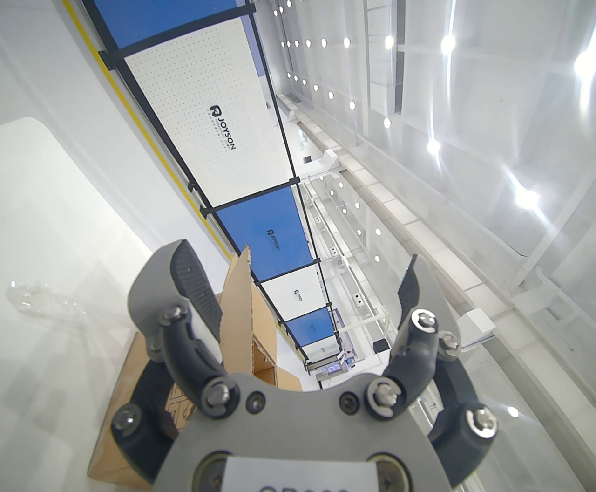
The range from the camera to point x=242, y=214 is 2.70 metres.
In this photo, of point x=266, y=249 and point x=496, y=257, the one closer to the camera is point x=266, y=249.
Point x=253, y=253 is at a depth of 3.17 metres.
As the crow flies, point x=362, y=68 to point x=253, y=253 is 10.57 metres.
